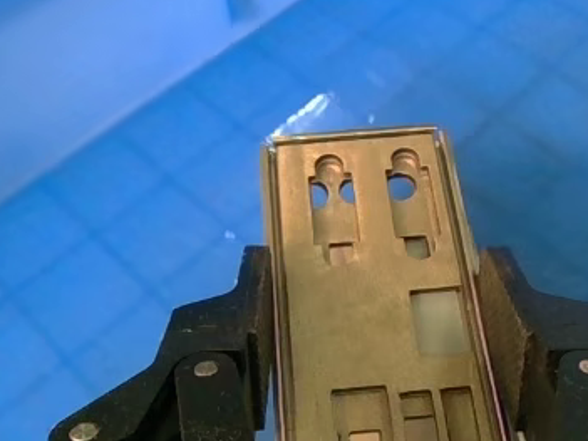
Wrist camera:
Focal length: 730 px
Find the depth of the plate near (394,376). (Unit: inches) Tell me briefly.
5.9 in, roughly.
Is pixel (344,146) farther from the camera than pixel (444,98), or is it the other way around? Tell me briefly.
Pixel (444,98), by depth.
Say which is nearer to the lens: pixel (334,98) or pixel (454,257). Tell me briefly.
Going with pixel (454,257).
